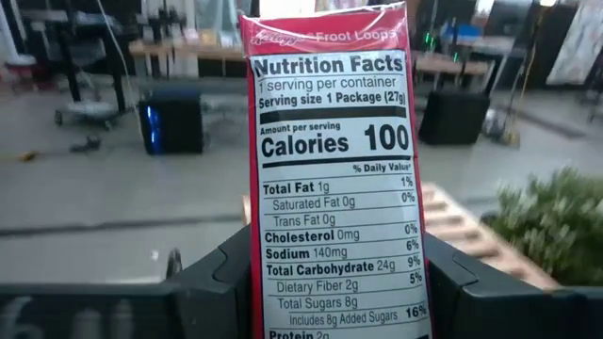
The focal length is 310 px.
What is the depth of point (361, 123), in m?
0.070
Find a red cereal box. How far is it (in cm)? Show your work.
Pixel: (334, 169)
Opposite edges: (250, 176), (418, 170)
Span in pixels = sqrt((418 - 250)^2 + (176 - 170)^2) = 168 px
Physical span: about 3.8 cm
Distance from the camera = focal length * physical span / span in pixels = 310 * 3.8 / 168 = 7.0 cm
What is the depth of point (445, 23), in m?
3.466
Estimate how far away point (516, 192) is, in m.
0.386
